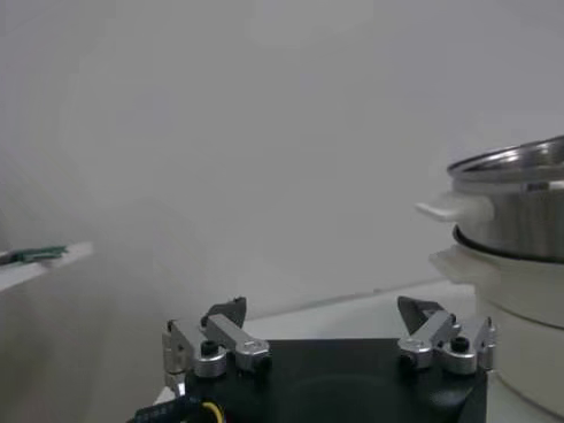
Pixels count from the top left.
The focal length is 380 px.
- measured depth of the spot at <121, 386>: 74.1 centimeters
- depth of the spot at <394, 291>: 65.8 centimeters
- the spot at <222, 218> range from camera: 67.7 centimeters
